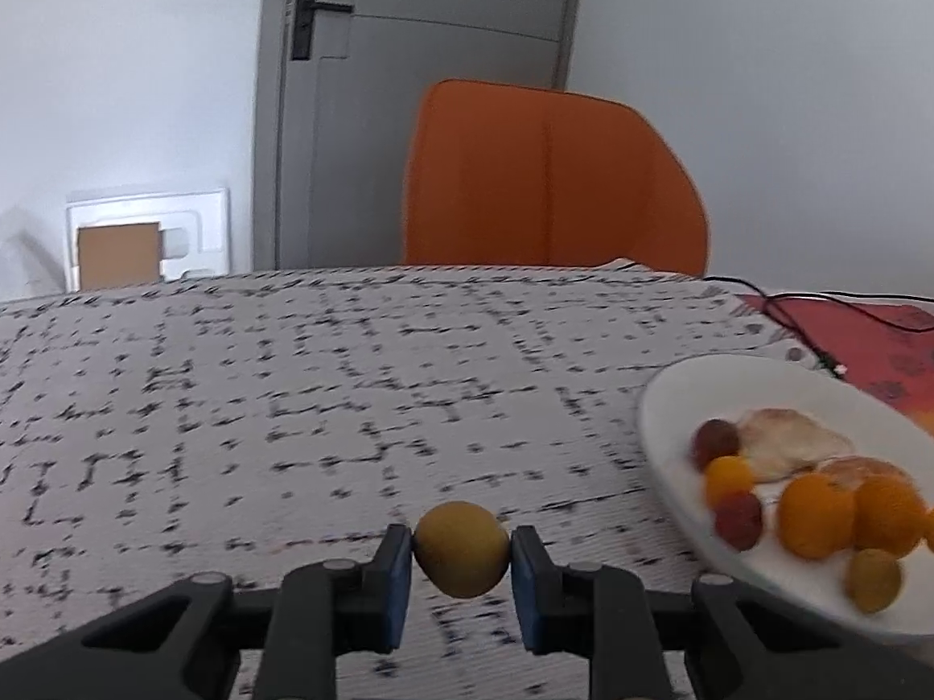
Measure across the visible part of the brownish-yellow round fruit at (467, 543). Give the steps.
Physical span ≈ 2.1 cm
Edge pixels: (427, 574), (497, 521)
Apparent span = √((497 − 427)² + (574 − 521)²) = 88 px
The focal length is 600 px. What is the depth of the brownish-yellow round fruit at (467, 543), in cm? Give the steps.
Depth = focal length × physical span / apparent span = 600 × 2.1 / 88 = 14.3 cm
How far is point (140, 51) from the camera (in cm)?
115.0
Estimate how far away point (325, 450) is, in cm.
25.4
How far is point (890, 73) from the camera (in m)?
0.664
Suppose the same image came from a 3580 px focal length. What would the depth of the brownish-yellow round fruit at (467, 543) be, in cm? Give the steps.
Depth = focal length × physical span / apparent span = 3580 × 2.1 / 88 = 85.4 cm
